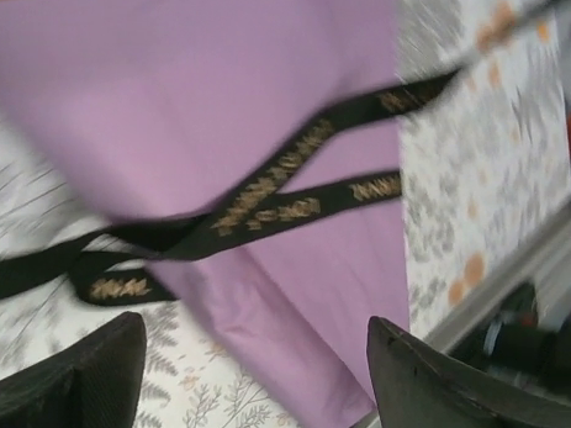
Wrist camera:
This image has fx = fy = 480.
Which way is the lilac paper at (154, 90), left or right of the gripper jaws? Return JSON.
=> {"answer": "left"}
Measured only along the gripper's pointing direction, how far away from the fingertips is the lilac paper? Give it in millimeters. Return JSON.
=> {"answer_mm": 141}
Tell me the gap between the fingertips and the black lettered fabric ribbon. Give it in millimeters. Return JSON.
=> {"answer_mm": 154}
